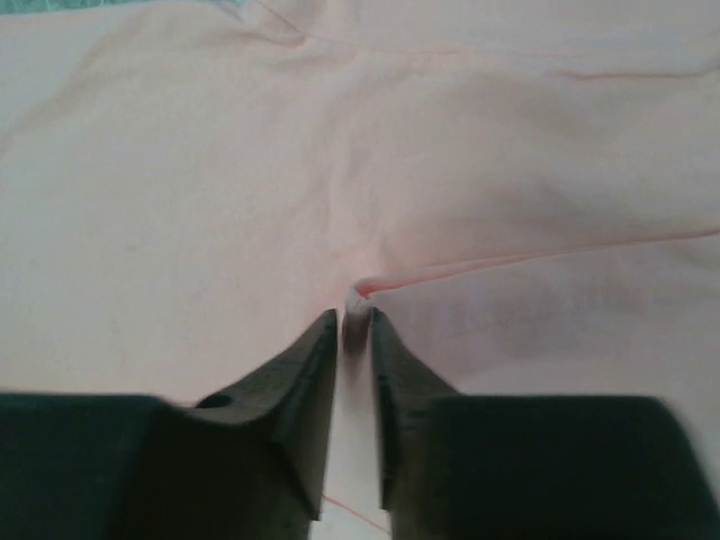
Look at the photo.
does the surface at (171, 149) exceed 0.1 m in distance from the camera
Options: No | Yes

Yes

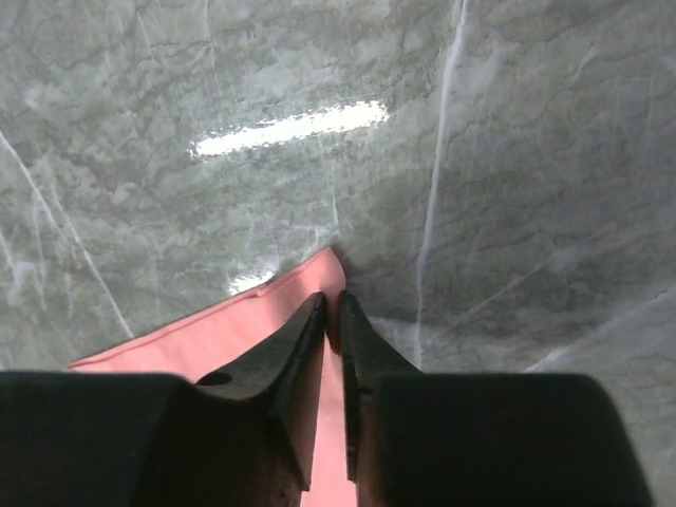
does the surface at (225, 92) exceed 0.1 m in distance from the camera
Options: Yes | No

Yes

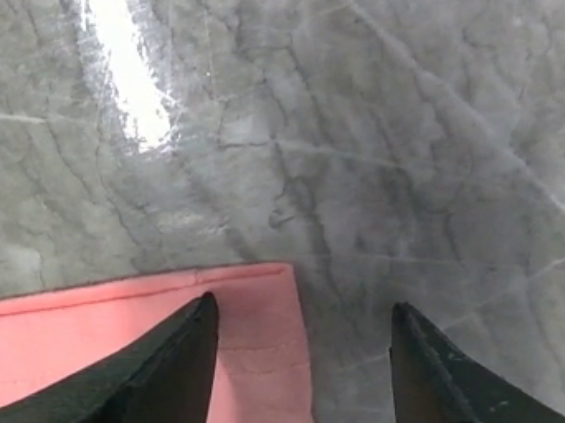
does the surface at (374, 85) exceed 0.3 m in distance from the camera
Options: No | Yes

No

